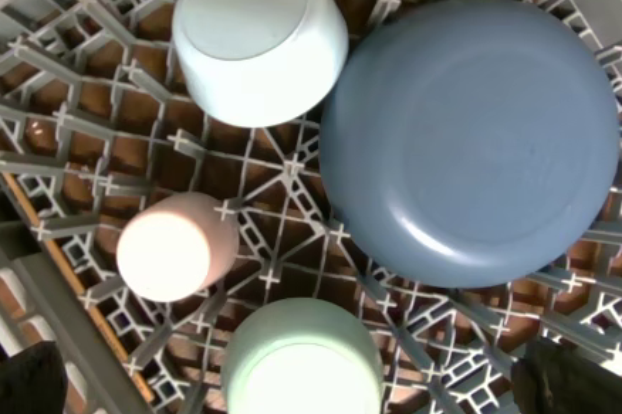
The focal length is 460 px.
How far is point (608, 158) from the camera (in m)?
0.287
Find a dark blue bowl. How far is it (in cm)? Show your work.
Pixel: (472, 121)
Endpoints: (321, 142), (618, 142)
Size in pixels = 618 - 321 = 297 px
Real size ≈ 18.6 cm
Distance from the camera = focal length · real size / size in pixels = 460 · 18.6 / 297 = 28.8 cm
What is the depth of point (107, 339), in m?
0.370
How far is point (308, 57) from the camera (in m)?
0.275
